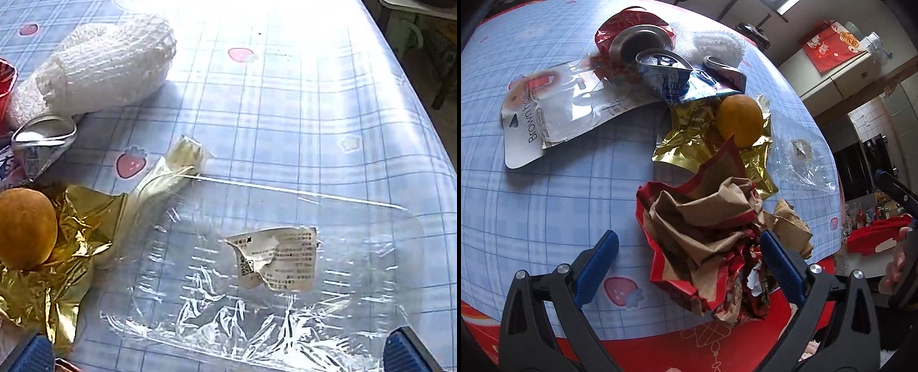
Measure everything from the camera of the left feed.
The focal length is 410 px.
- What's the depth of the spot at (368, 89) in this frame? No need to be exact.
- Close to 34 cm.
- What's the depth of the spot at (437, 93) in this frame? No need to be exact.
- Close to 138 cm.
- What's the depth of the spot at (21, 7) in this frame? No need to be exact.
- Close to 48 cm.
- What's the depth of the spot at (214, 3) in this frame? No need to be exact.
- Close to 45 cm.
